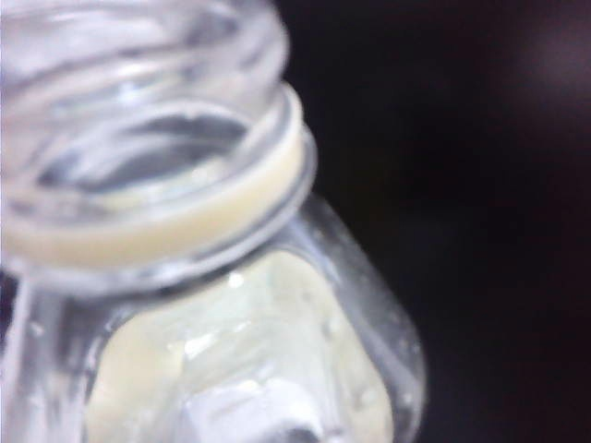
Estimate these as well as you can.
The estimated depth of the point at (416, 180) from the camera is 19.4 centimeters.
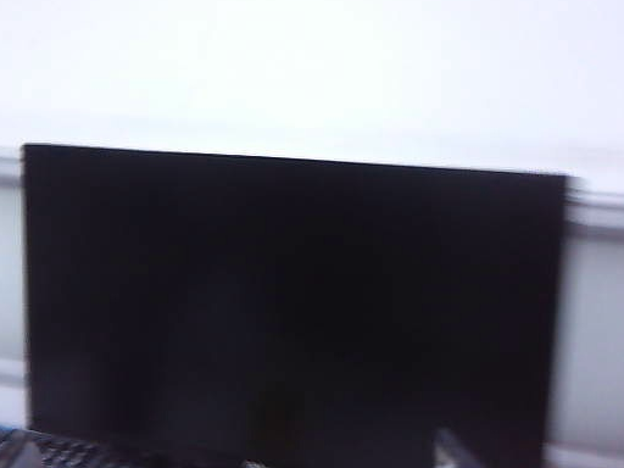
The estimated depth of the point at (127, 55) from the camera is 63.2 centimeters.
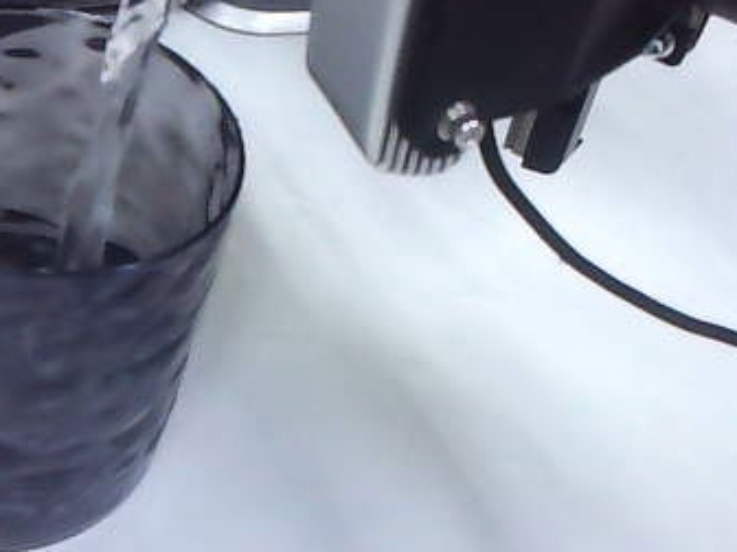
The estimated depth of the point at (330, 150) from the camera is 35.3 centimeters.
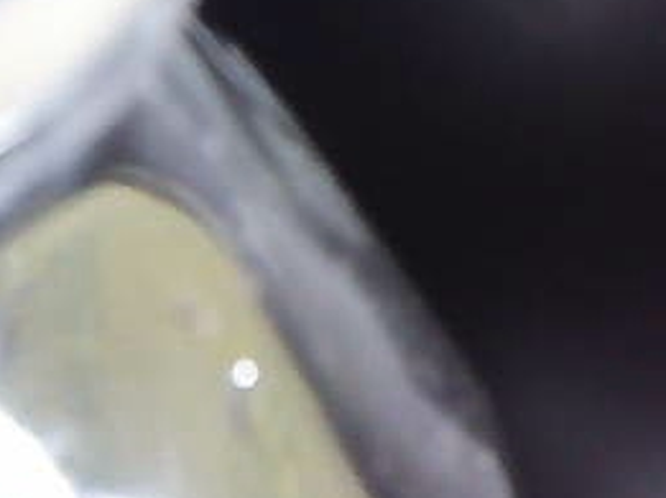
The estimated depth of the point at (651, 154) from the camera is 22.4 centimeters.
